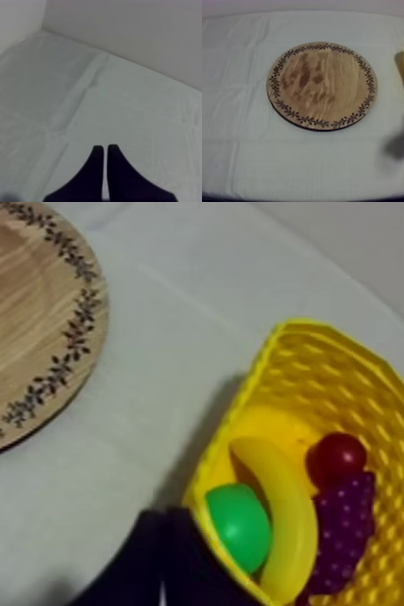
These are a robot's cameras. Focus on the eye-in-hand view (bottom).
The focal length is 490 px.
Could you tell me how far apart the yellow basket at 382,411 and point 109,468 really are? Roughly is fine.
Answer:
0.22m
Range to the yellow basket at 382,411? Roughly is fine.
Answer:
0.39m
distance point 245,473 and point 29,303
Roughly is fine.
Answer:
0.22m
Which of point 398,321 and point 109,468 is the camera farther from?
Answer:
Point 398,321
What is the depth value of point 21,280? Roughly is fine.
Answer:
0.39m
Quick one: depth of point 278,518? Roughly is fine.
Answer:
0.33m
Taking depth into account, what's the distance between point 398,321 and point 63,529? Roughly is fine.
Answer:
0.47m
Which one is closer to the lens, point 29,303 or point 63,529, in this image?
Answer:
Point 63,529
